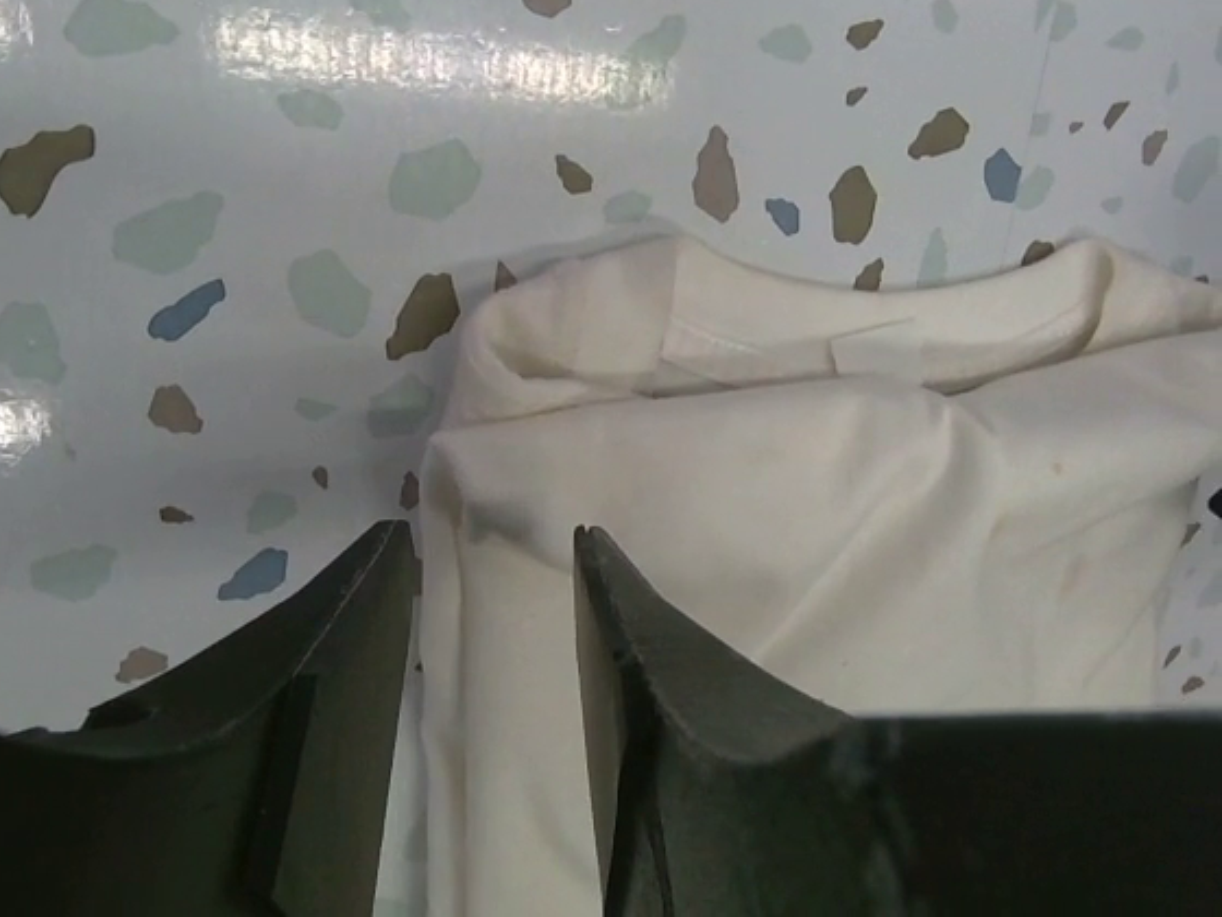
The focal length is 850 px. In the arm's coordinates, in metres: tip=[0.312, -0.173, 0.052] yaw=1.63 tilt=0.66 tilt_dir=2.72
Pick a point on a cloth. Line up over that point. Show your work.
Cloth: at (913, 496)
Going straight down, the gripper lands at: (466, 507)
Error right in the image ≈ 0.101 m
Error up in the image ≈ -0.008 m
Image right, in the arm's axes = (cos(yaw), sin(yaw)) = (cos(1.63), sin(1.63)) = (-0.059, 0.998)
Image up, in the arm's axes = (-sin(yaw), cos(yaw)) = (-0.998, -0.059)
Move = error right * image right + error up * image up = 0.101 * (-0.059, 0.998) + (-0.008) * (-0.998, -0.059) = (0.002, 0.101) m
Goal = tip + move = (0.312, -0.173) + (0.002, 0.101) = (0.314, -0.072) m
Length of the move = sqrt(0.002^2 + 0.101^2) = 0.101 m
Lined up before the move (within 0.02 m)? 0.101 >= 0.02, so no
